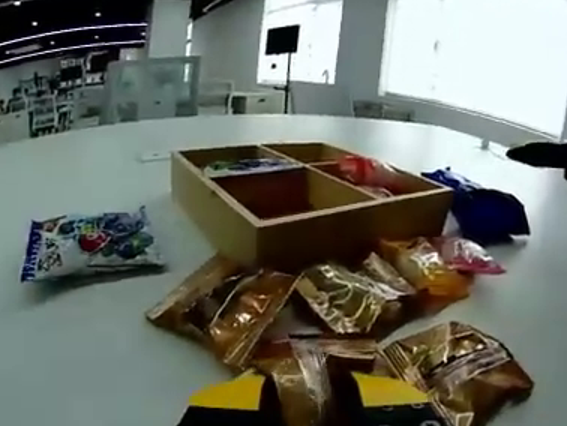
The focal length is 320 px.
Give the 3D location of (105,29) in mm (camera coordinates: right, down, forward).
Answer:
(-3509, -3603, 4640)

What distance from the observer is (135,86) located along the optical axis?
1180 mm

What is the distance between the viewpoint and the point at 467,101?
2119 millimetres

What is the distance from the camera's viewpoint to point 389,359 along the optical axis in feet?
0.424

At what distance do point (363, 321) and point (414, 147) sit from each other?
2.459ft

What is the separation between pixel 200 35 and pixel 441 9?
199.73 inches

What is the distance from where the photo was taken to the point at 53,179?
37.1cm

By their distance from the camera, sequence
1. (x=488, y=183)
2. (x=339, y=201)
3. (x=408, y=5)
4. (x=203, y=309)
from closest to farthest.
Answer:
1. (x=203, y=309)
2. (x=339, y=201)
3. (x=488, y=183)
4. (x=408, y=5)

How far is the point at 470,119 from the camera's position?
2.097 metres

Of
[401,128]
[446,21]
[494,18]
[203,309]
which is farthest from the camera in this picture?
[446,21]

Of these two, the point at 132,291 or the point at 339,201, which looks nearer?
the point at 132,291

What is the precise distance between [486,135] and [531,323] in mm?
2405

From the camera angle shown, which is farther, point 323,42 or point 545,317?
point 323,42

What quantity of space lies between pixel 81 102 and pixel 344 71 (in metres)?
2.882

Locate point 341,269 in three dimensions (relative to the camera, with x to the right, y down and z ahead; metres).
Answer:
(0.033, 0.032, 0.177)

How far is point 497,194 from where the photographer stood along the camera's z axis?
0.889 ft

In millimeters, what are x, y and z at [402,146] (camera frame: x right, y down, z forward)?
(310, -178, 771)

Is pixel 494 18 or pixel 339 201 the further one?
pixel 494 18

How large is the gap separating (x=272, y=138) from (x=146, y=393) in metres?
0.609

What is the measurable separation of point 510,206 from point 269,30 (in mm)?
3925

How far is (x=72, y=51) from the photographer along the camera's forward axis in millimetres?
4562

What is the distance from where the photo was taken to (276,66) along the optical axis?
3903mm

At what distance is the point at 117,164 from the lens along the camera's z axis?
0.441 meters
